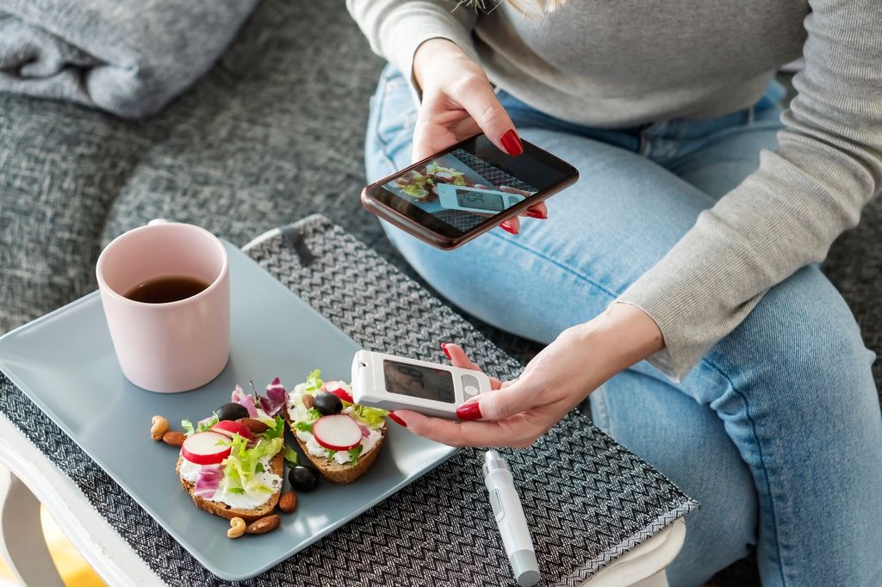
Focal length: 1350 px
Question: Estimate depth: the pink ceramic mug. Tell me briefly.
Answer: 82.4 centimeters.

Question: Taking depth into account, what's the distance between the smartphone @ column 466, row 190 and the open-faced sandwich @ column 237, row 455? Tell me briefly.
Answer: My estimate is 22.9 centimeters.

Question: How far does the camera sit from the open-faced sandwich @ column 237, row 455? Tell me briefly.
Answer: Close to 81.8 centimeters.

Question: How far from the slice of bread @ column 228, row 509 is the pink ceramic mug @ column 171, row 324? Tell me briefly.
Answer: 11.8 centimeters or so.

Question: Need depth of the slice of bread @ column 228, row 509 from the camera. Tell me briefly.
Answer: Looks like 80.9 centimeters.

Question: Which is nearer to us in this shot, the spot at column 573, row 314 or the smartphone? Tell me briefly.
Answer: The smartphone is closest.

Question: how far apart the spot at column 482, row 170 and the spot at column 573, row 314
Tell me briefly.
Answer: Estimated: 19.1 centimeters.

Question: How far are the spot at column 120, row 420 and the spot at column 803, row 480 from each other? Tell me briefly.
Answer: roughly 47.9 centimeters

